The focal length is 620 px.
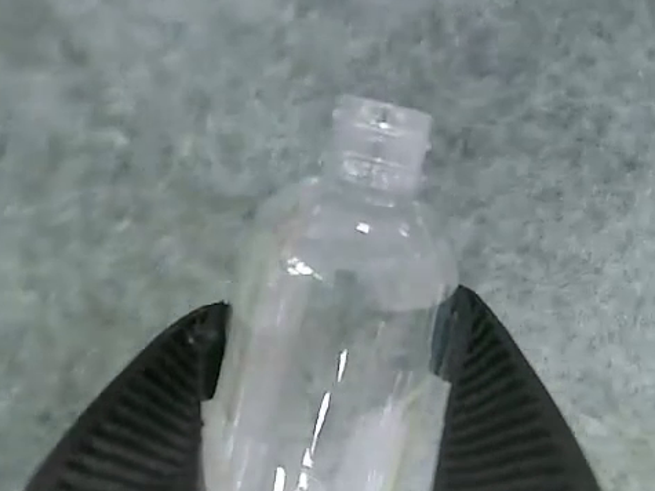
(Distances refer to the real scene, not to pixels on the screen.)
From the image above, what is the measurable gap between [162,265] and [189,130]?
36 millimetres

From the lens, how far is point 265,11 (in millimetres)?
144

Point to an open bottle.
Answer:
(344, 243)

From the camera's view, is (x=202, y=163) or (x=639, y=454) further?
(x=639, y=454)

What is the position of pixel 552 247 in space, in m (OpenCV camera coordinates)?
(0.063, 0.001, 0.171)

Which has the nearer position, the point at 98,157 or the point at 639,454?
the point at 98,157

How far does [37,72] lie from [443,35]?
0.095m

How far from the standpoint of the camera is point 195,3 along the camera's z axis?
0.143 meters

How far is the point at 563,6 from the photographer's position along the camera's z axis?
150mm

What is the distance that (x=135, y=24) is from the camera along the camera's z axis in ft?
0.469

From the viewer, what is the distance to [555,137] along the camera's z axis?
16.1cm

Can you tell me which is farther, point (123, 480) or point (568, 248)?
point (568, 248)

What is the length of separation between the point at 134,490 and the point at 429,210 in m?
0.103

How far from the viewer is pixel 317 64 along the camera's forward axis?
0.149 m

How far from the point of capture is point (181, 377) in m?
0.108

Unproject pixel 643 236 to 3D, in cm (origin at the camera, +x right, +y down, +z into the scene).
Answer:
(8.9, -0.3, 17.2)

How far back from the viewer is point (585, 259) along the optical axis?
0.173 meters

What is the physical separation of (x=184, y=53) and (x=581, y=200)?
0.110 m
